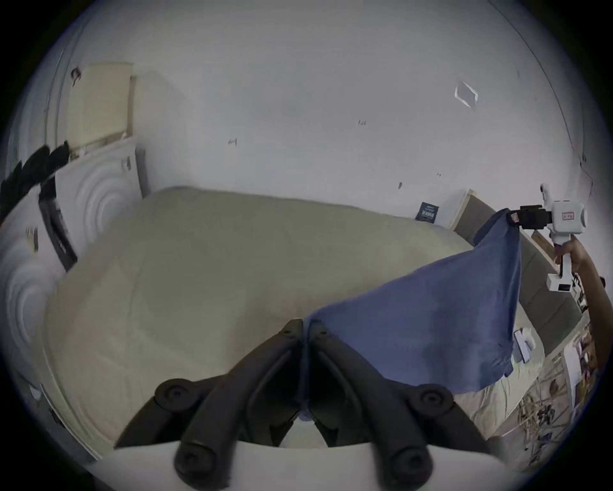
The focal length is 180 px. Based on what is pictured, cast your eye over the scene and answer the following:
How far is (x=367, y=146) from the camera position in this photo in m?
0.824

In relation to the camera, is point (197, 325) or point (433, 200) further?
point (433, 200)

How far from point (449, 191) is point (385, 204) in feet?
1.731

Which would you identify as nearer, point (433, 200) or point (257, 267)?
point (257, 267)

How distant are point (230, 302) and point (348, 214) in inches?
27.47

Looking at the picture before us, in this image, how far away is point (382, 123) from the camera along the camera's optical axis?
74.6 centimetres

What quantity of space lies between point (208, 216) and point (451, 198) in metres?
1.488

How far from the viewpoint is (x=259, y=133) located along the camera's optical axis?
2.499ft

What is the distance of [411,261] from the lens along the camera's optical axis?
0.633 meters

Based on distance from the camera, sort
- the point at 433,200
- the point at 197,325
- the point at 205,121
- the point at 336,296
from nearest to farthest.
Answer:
1. the point at 197,325
2. the point at 336,296
3. the point at 205,121
4. the point at 433,200

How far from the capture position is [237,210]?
72.3cm

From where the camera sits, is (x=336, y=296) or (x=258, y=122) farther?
(x=258, y=122)

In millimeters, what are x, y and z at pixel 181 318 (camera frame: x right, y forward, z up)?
(-269, 307, -154)

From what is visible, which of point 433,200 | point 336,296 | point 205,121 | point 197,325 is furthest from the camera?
point 433,200

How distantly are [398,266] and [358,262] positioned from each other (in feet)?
0.544

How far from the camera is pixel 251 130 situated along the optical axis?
0.750 meters

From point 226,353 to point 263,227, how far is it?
451 millimetres

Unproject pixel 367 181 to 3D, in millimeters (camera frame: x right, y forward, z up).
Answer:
(340, 939, 365)

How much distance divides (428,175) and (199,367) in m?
1.340

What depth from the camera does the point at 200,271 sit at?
42.0 cm

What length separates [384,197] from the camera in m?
1.002

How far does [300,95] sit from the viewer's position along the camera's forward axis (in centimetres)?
66.0

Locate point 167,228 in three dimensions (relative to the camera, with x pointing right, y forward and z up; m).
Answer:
(-0.502, 0.528, 0.063)
